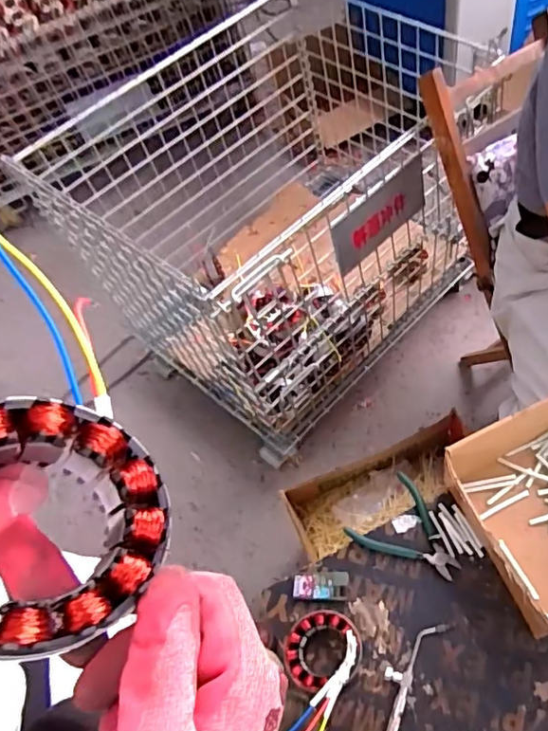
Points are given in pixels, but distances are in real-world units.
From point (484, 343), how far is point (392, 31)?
737 mm

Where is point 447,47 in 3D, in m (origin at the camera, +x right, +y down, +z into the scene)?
(0.383, -0.647, 1.218)

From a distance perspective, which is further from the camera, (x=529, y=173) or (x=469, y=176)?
(x=469, y=176)

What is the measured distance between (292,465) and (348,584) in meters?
0.739

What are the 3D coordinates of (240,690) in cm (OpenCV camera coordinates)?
(-1.1, 12.1, 19.6)

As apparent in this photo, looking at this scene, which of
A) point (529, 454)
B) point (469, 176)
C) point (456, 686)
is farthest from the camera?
point (469, 176)

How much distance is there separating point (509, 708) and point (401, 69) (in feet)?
4.388

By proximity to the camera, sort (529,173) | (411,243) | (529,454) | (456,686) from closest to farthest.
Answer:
1. (456,686)
2. (529,454)
3. (529,173)
4. (411,243)

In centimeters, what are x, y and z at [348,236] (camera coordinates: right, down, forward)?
(15.9, -23.1, 109.2)

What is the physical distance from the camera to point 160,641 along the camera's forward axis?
0.636 ft

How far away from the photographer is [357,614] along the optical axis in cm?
63.7

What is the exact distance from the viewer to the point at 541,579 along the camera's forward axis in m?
0.606

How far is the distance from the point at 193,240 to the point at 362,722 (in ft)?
4.348

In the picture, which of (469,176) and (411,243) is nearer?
(469,176)

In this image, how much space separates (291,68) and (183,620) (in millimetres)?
1625

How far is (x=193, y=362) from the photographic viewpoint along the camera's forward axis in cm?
140.9

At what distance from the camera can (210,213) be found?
1.652 metres

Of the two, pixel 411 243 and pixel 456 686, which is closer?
pixel 456 686

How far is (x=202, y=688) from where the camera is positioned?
0.200 metres

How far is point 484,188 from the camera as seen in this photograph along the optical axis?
1.060 m

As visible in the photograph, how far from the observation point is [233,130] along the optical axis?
1.559 meters

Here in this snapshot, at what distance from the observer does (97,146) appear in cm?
147.4

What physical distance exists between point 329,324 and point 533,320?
1.360 ft
